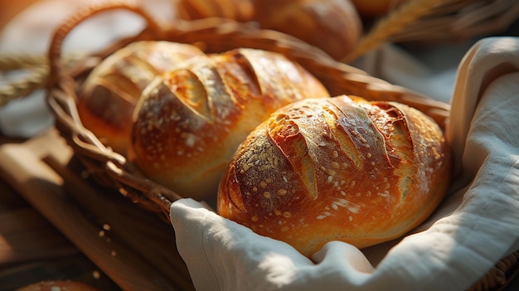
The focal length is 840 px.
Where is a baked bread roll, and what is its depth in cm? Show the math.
Location: (337, 173)
Opposite edges: (219, 190), (449, 158)
Apparent size = √((449 - 219)² + (190 - 158)²) = 232 px
True size ≈ 14.5 cm
Distance from the camera = focal length × true size / apparent size = 840 × 14.5 / 232 = 52.5 cm
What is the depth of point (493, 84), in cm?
56.2
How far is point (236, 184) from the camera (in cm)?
53.3
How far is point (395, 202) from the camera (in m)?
0.52
